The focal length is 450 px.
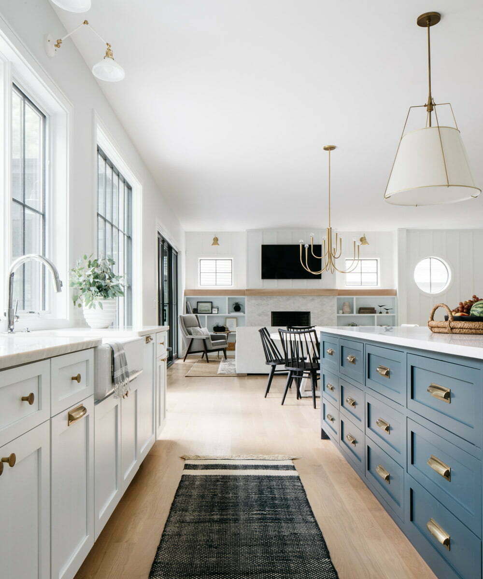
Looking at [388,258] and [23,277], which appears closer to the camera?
[23,277]

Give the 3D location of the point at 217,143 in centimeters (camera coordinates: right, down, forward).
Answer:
(-24, -146, 452)

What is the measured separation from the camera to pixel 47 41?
233 cm

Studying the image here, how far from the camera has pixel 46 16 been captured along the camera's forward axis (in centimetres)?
234

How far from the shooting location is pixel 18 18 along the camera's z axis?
200cm

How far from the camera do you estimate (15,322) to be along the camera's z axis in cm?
207

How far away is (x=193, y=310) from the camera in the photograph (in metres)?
10.0

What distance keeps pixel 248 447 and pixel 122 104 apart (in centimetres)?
283

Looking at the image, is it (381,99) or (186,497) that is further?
(381,99)

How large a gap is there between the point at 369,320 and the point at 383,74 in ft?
24.9

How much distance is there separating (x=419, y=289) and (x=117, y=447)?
8916mm

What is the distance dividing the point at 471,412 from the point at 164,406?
98.1 inches

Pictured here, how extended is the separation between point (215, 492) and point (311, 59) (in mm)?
2721

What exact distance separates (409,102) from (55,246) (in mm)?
2849

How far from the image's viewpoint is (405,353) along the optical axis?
180 centimetres

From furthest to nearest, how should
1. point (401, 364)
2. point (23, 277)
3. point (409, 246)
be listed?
point (409, 246)
point (23, 277)
point (401, 364)

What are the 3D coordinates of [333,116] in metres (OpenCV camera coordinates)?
(0.78, -1.49, 3.87)

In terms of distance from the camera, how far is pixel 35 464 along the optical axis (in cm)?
118

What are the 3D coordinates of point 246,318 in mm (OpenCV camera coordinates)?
(108, 611, 9617)

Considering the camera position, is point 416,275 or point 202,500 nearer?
point 202,500

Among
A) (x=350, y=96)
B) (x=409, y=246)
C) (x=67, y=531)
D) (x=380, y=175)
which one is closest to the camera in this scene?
(x=67, y=531)

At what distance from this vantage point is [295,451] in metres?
3.18

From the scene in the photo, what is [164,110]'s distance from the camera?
3742 millimetres
